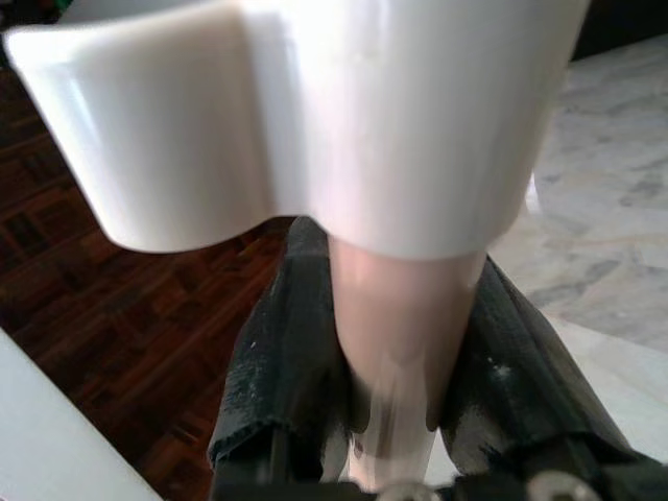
* **range to the spot at (195, 168):** 2.4 inches
* **lens-to-spot at (442, 352) distance:** 2.4 inches
* **the spot at (419, 102) camera distance:** 2.2 inches
* **the spot at (229, 151) distance from lens:** 2.5 inches
* **the spot at (468, 142) camera range:** 2.4 inches
* **the spot at (468, 142) / the spot at (442, 352) distance:** 1.2 inches
* **distance camera to the spot at (385, 398):** 2.5 inches
